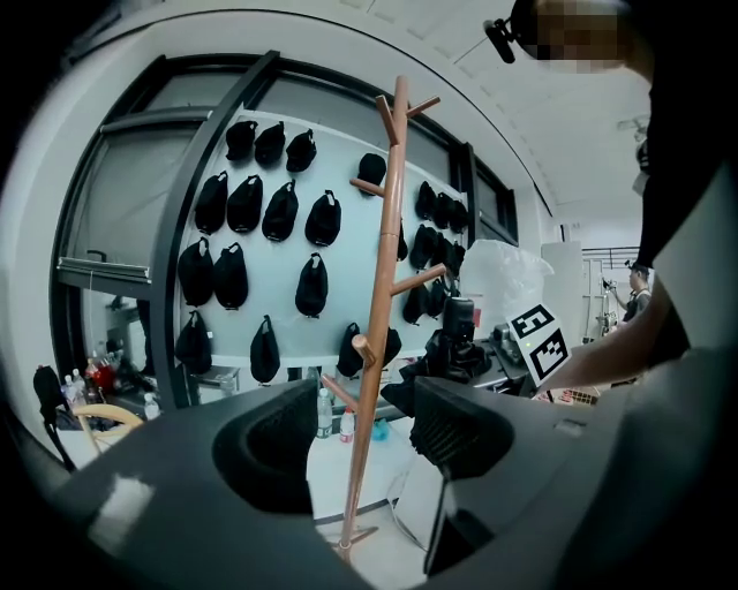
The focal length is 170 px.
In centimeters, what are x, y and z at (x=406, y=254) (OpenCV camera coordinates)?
(19.4, -20.8, 88.1)

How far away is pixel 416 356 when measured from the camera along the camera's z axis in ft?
3.485

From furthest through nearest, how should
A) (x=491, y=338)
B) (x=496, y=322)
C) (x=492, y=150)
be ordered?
(x=492, y=150) > (x=496, y=322) > (x=491, y=338)

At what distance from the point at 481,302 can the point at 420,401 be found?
1.599ft

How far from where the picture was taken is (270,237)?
2.185ft

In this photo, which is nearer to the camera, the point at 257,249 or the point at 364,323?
the point at 257,249

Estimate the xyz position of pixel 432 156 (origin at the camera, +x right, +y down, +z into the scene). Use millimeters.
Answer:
(536, -1164, 1191)

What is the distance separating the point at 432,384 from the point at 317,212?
79.7 cm

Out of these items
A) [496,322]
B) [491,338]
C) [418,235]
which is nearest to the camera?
[491,338]

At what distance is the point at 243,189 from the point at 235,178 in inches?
5.14

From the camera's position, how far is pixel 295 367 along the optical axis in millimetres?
744

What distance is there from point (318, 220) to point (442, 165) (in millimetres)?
1290

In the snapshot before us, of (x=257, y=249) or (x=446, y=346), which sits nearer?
(x=446, y=346)

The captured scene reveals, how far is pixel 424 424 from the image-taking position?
7.3cm

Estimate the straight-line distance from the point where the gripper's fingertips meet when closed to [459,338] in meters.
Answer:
0.147

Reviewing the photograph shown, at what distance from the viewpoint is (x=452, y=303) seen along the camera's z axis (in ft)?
0.704

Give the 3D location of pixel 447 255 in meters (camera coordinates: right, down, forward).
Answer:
(0.487, -0.241, 1.010)

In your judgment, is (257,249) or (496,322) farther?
(257,249)

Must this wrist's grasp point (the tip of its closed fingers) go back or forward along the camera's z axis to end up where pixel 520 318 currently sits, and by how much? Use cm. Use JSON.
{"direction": "forward", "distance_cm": 9.4}

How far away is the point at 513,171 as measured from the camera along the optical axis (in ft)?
4.386

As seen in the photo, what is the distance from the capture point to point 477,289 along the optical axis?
48.0cm

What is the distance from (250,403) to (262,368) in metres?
0.723

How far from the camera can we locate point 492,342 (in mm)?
235

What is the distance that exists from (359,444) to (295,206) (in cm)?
82.8

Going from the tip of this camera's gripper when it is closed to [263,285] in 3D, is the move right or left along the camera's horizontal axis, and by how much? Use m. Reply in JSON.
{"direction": "left", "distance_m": 0.463}

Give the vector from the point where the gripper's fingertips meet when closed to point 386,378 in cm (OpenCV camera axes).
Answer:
(10.5, 49.3, 94.3)

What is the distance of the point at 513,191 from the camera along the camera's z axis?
160.9cm
